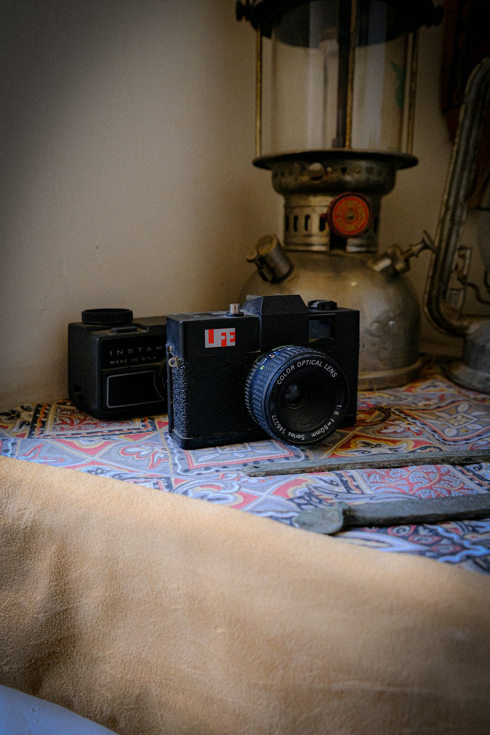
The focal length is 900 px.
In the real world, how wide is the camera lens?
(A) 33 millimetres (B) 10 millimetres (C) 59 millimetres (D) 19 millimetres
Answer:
C
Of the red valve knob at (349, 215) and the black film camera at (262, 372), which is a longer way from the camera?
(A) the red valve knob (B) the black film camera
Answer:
A
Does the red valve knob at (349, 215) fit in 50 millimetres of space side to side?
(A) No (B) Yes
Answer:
B
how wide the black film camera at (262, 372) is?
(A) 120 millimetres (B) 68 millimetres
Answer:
A
